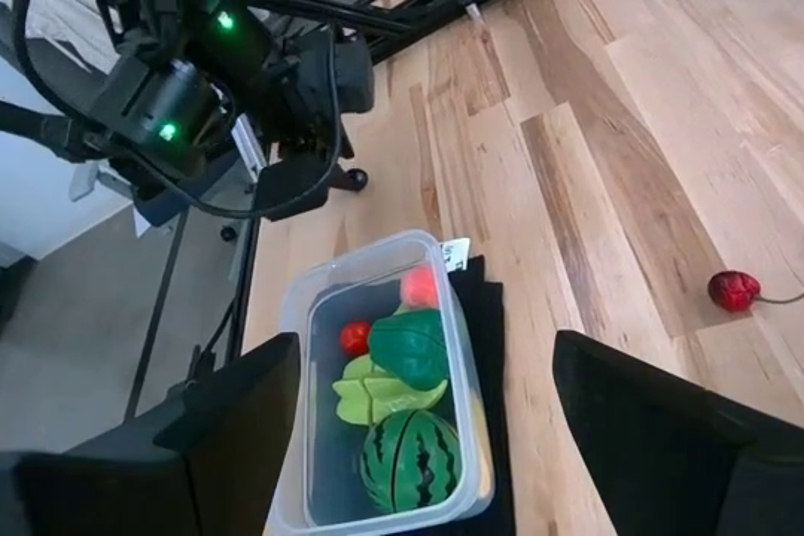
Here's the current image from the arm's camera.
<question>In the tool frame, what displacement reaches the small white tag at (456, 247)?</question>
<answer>4.3 centimetres right; 6.6 centimetres down; 27.7 centimetres forward</answer>
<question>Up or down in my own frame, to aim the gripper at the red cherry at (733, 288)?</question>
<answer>Down</answer>
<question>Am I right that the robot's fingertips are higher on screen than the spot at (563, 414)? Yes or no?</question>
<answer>Yes</answer>
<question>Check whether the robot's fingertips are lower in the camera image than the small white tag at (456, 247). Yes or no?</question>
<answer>Yes</answer>
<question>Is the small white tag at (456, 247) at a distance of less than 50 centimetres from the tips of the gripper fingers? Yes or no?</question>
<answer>Yes</answer>
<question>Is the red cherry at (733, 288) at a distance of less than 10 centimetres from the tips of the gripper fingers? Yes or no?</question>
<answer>No</answer>
